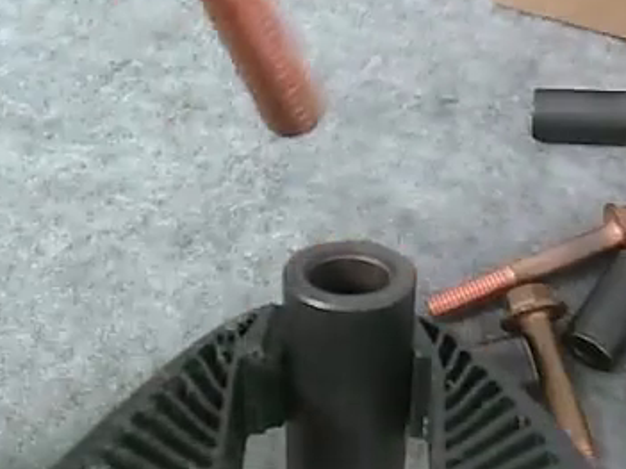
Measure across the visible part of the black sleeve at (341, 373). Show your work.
Physical span ≈ 2.0 cm
Edge pixels: (282, 373), (412, 373)
Span in the image = 412 − 282 = 130 px
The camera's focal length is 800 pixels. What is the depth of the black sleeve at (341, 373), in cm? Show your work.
Distance from the camera = focal length × physical span ÷ span in the image = 800 × 2.0 ÷ 130 = 12.3 cm
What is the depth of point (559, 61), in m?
0.313
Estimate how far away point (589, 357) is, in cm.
23.9
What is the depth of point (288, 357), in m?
0.125
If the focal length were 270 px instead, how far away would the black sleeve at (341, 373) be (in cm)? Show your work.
Distance from the camera = focal length × physical span ÷ span in the image = 270 × 2.0 ÷ 130 = 4.2 cm
